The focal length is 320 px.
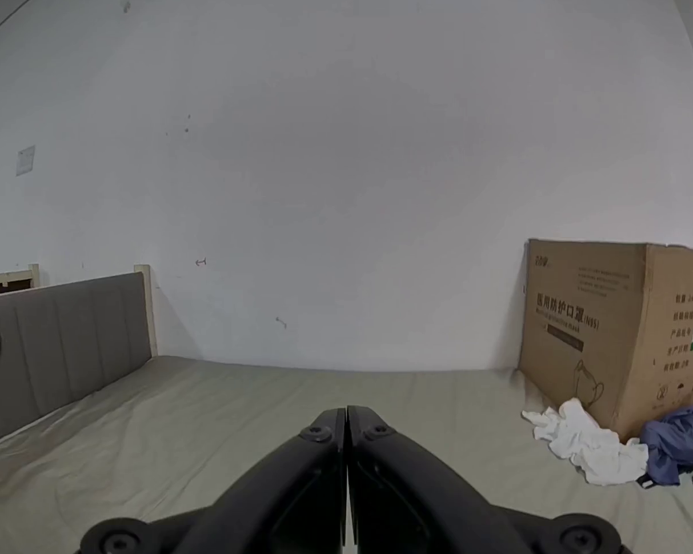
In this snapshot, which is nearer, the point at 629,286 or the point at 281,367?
the point at 629,286

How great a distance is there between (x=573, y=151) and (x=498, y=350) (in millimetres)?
847

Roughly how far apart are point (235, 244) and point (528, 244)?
3.595 feet

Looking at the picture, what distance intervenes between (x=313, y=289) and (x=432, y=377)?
1.735ft

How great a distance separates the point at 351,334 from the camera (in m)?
1.177

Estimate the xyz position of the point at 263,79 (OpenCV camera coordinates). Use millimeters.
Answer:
(-328, -770, 1096)

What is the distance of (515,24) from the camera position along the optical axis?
0.965m

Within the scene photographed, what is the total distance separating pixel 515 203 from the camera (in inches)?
42.06

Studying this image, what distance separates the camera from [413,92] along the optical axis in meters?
1.054

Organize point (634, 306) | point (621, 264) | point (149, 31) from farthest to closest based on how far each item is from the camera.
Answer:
point (149, 31)
point (621, 264)
point (634, 306)

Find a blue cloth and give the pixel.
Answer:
(683,437)

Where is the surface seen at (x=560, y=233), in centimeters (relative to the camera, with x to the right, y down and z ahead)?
(81.5, -16.4, 106.2)

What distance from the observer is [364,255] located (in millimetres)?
1140

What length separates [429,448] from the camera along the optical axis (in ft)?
2.194

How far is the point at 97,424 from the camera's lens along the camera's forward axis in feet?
2.111

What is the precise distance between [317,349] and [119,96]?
1.506 metres

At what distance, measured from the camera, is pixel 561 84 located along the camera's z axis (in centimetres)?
98.1

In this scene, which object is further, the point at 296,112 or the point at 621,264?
the point at 296,112
